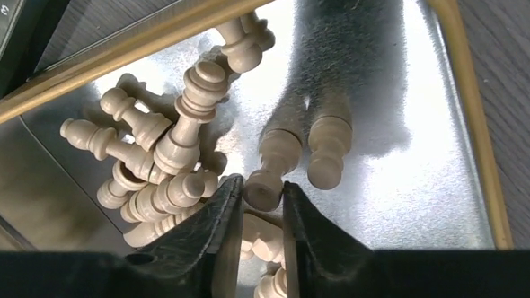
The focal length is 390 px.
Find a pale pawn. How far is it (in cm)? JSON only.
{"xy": [150, 125], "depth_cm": 15.3}
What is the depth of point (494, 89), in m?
0.132
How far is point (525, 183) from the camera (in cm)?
15.2
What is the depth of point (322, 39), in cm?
13.2
